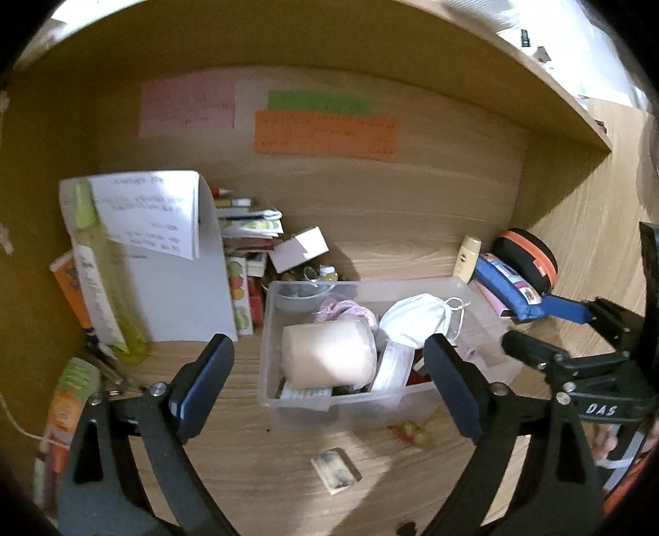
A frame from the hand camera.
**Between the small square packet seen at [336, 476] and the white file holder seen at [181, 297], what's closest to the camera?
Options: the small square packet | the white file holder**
the small square packet

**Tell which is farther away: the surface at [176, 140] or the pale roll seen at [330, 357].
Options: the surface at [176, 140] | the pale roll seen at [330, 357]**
the surface at [176, 140]

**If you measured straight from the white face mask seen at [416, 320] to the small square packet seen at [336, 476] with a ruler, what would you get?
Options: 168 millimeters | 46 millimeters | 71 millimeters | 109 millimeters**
168 millimeters

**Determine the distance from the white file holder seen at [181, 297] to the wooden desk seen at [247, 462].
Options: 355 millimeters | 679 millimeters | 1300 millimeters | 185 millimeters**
185 millimeters

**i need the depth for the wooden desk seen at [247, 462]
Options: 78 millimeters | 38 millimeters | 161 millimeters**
161 millimeters

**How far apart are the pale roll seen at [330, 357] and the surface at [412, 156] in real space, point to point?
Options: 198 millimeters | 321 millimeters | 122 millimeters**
321 millimeters

